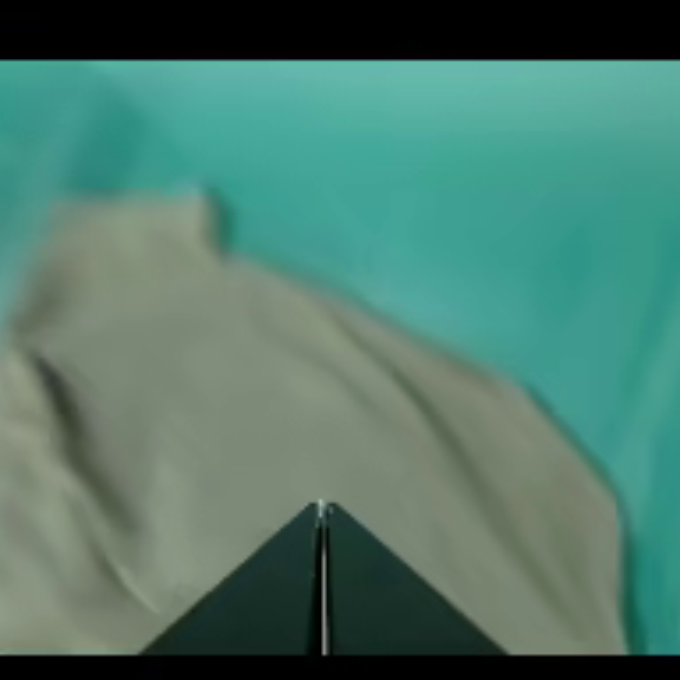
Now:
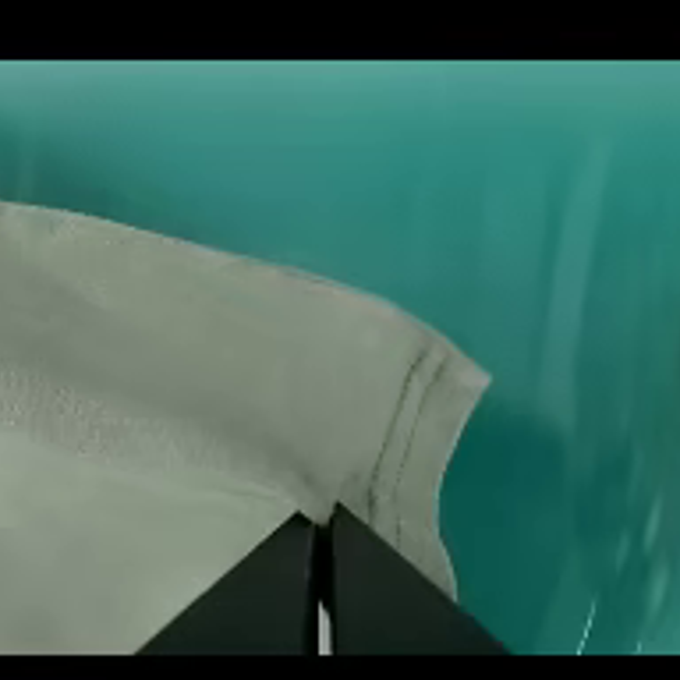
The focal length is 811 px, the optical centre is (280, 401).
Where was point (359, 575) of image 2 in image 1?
on the gripper
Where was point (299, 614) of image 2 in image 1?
on the gripper
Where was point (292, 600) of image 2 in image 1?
on the gripper
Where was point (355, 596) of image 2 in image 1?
on the gripper
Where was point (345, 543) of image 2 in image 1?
on the gripper
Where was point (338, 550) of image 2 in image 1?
on the gripper
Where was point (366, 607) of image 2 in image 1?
on the gripper
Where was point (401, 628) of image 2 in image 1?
on the gripper
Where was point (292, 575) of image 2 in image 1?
on the gripper
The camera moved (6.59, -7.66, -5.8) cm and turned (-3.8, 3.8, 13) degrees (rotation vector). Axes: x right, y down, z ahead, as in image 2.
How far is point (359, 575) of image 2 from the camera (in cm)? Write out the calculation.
In image 1: it moves with the camera, so can't triangulate
Depth by eye ≈ 12.9 cm
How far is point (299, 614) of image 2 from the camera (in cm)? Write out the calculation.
In image 1: it moves with the camera, so can't triangulate
Depth by eye ≈ 11.7 cm
